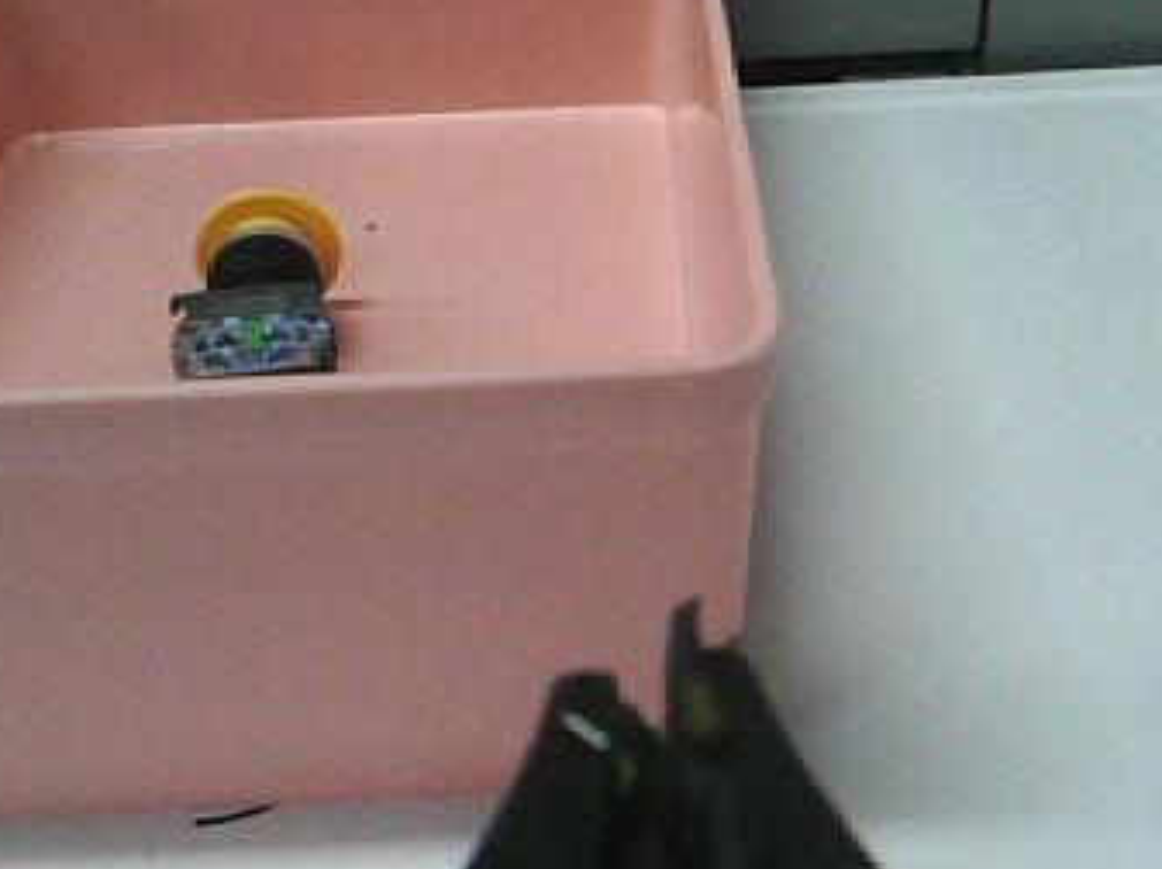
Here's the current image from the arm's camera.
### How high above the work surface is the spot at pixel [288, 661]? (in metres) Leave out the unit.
0.041

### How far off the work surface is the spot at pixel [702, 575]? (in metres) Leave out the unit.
0.056

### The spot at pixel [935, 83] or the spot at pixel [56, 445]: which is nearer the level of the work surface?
spot at pixel [935, 83]

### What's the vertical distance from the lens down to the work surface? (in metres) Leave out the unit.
0.247

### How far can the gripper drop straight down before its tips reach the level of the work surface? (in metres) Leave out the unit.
0.158

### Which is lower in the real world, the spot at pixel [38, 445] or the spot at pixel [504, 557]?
spot at pixel [504, 557]

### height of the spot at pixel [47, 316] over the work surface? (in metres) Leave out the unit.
0.000

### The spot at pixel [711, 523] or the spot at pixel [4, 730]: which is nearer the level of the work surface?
spot at pixel [4, 730]

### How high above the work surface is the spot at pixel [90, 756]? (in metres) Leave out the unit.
0.019

